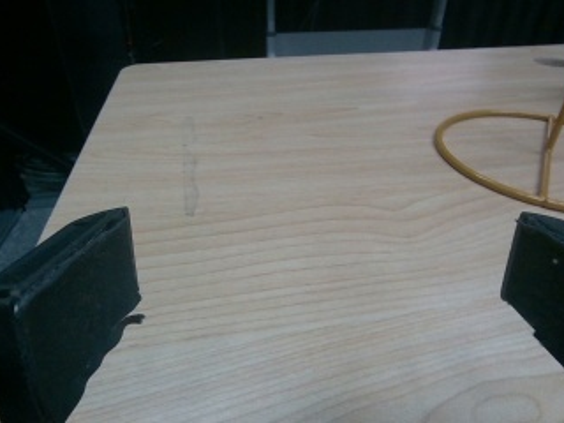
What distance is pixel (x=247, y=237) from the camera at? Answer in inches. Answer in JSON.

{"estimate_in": 8.3}

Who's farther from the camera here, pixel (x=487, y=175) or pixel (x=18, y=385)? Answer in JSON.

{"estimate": "pixel (x=487, y=175)"}

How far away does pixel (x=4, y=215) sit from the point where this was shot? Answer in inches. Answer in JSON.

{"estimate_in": 49.2}

